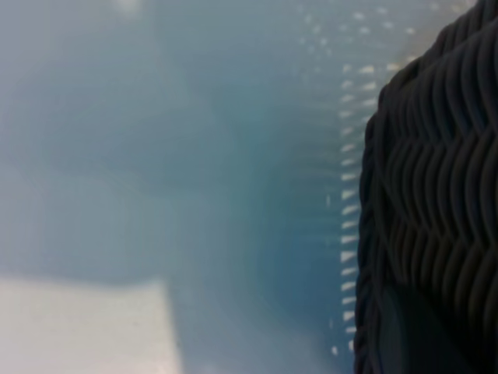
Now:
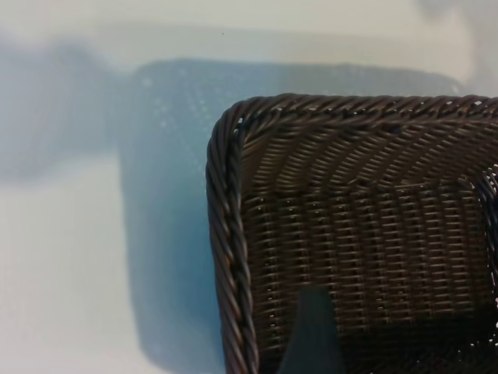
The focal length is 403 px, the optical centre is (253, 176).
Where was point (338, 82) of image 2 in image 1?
out of view
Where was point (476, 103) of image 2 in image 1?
out of view
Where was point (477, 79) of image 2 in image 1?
out of view
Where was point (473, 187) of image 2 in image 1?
out of view
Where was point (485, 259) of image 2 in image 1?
out of view
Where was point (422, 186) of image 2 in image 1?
out of view
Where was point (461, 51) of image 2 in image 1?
out of view
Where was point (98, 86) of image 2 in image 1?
out of view
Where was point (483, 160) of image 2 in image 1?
out of view
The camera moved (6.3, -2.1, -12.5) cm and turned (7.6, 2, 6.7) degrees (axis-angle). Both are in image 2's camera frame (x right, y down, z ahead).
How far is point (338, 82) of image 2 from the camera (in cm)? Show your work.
In image 1: out of view, so can't triangulate
Depth ≈ 30.5 cm
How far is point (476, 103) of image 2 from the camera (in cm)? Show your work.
In image 1: out of view, so can't triangulate
Depth ≈ 22.9 cm
